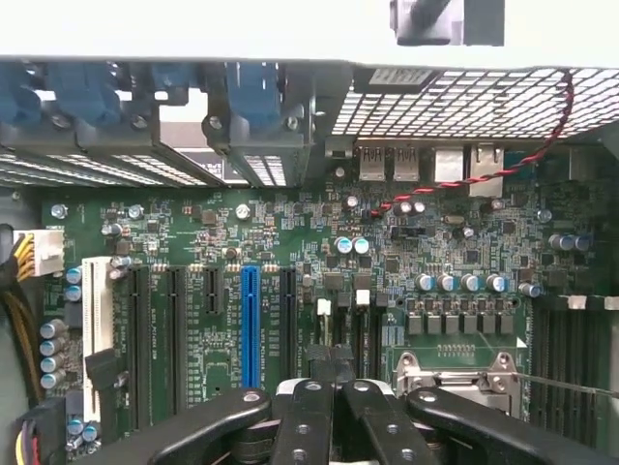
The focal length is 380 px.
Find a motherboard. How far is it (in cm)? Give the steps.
Position in the image: (211, 288)
Opposite edges: (45, 315), (607, 272)
Size in the image = √((607 - 45)² + (315 - 272)²) = 564 px
Actual size ≈ 32.0 cm
Depth = focal length · actual size / size in the image = 380 · 32.0 / 564 = 21.6 cm
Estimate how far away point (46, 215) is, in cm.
20.7
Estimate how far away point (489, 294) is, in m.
0.22
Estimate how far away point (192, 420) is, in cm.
8.6
